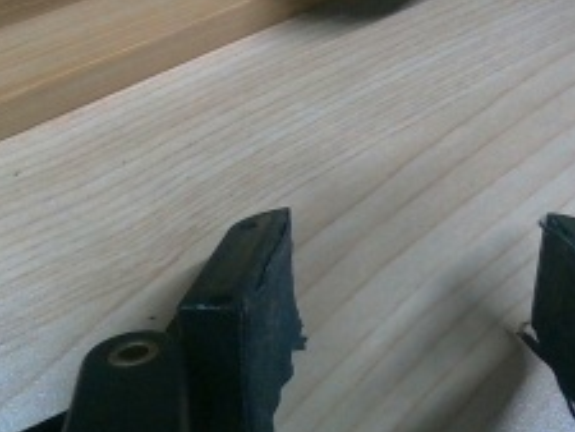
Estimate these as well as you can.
<question>How far does the camera sit from pixel x=218, y=412? Round it. Write numbers in words.</question>
<answer>Seven centimetres</answer>
<question>From this vantage point, how far off is pixel x=180, y=111? Round it. Write numbers in words.</question>
<answer>Fourteen centimetres</answer>
<question>If you stretched a string from pixel x=208, y=90 straight to pixel x=254, y=351, how long would it be? Round it. Write numbers in words.</question>
<answer>Nine centimetres</answer>
<question>Could you estimate how far pixel x=223, y=200 is from the camera? Round it. Write numbers in words.</question>
<answer>Twelve centimetres</answer>
